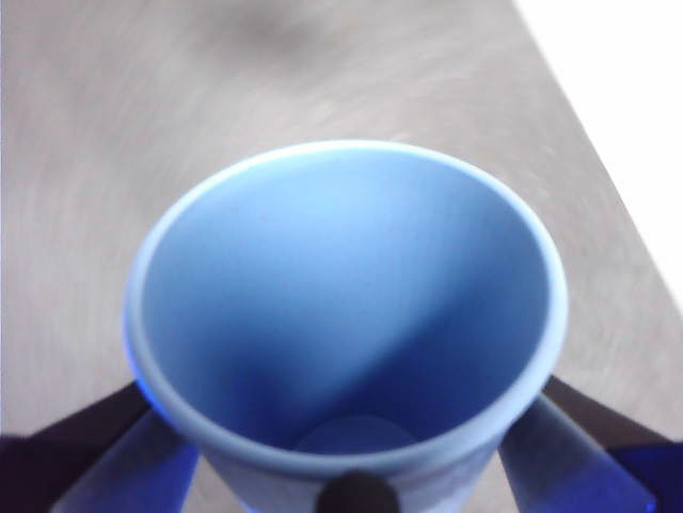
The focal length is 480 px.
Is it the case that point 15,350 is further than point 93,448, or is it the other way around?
point 15,350

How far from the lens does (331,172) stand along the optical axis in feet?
0.360

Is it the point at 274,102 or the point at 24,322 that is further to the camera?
the point at 274,102

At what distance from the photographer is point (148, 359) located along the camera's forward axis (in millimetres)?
72

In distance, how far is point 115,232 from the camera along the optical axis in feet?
0.812

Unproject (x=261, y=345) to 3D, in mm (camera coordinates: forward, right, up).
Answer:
(129, -24, -24)

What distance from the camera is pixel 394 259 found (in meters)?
0.124

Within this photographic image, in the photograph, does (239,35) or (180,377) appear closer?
(180,377)

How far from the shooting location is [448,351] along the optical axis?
0.125 m

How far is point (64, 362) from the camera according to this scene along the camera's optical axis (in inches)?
8.61

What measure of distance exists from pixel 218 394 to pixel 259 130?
24.4 cm

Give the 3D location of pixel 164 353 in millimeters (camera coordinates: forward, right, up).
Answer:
(84, -32, -17)

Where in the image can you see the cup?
(347, 322)

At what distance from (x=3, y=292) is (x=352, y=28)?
13.03 inches

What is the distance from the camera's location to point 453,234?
110mm

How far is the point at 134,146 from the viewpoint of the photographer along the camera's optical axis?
265 millimetres

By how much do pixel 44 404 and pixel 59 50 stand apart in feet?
0.579

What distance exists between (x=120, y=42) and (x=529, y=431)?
0.942ft
